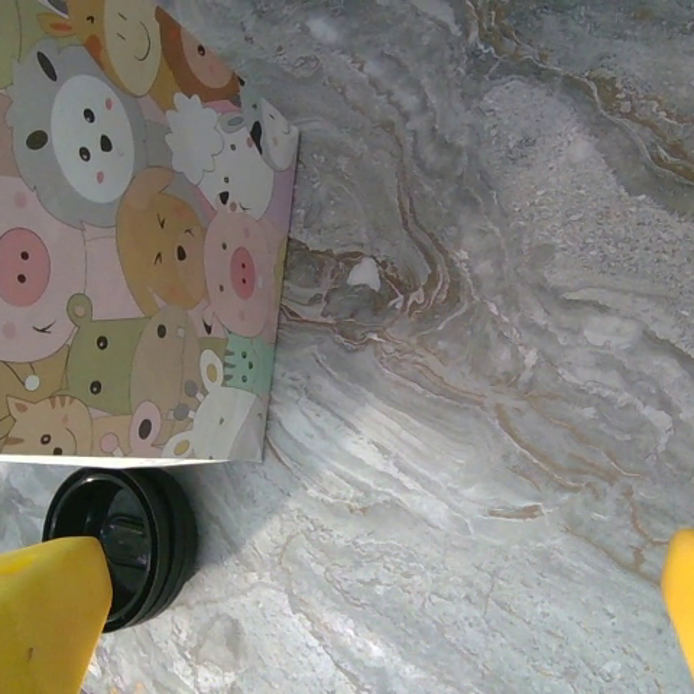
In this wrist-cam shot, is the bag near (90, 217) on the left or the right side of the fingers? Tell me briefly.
It's left for the bag.

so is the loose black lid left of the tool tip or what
yes

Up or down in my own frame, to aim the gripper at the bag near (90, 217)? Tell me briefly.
Move the gripper up.

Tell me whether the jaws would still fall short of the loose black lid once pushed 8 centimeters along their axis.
yes

